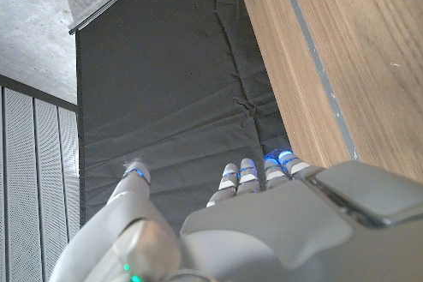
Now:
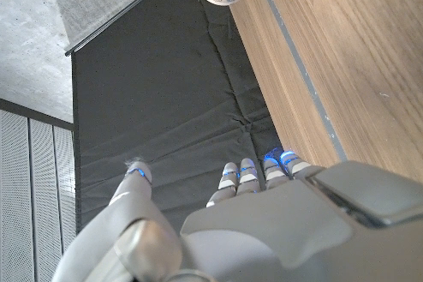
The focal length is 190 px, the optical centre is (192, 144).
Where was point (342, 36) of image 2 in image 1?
[355, 3]
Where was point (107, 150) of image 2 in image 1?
[110, 131]
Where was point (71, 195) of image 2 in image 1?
[75, 175]
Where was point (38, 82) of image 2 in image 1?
[43, 61]
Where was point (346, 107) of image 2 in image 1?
[354, 82]
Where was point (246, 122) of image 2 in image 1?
[250, 106]
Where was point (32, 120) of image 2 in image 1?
[37, 100]
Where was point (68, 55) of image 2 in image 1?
[72, 33]
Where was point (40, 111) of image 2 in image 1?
[45, 91]
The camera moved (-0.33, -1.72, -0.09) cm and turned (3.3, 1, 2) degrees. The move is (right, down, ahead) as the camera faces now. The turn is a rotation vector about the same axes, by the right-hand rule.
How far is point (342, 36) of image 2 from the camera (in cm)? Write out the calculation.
Match in image 1: (355, 3)
Lens distortion: small, but non-square pixels can throw off triangulation
Estimated depth ≈ 18.6 cm
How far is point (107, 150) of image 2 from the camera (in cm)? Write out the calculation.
Match in image 1: (110, 131)
Lens distortion: small
Corrected for the turn = (110, 131) rotated by (-3.3, -1, -2) degrees = (106, 145)
Parallax in y = 145 - 150 = -5 px, too small to triangulate
Estimated depth ≈ 84.7 cm
